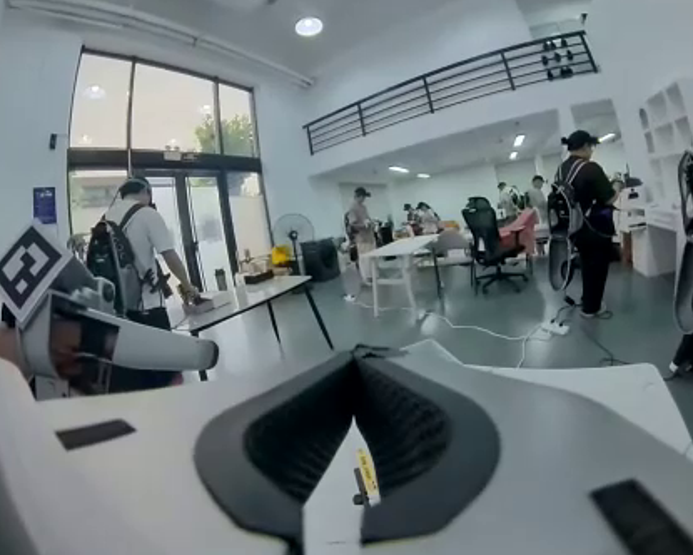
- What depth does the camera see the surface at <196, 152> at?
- 3.78 meters
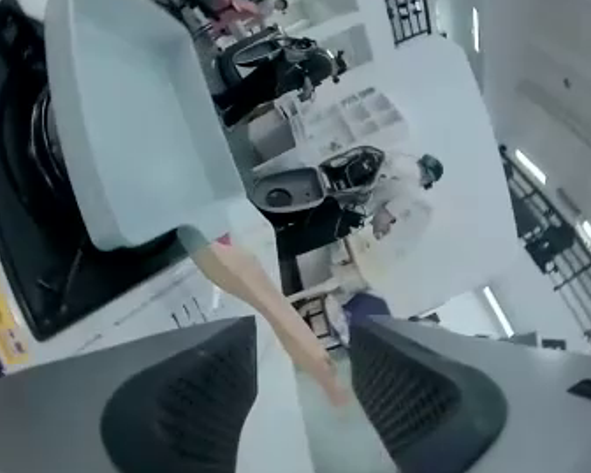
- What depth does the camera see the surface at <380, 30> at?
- 3.45 meters
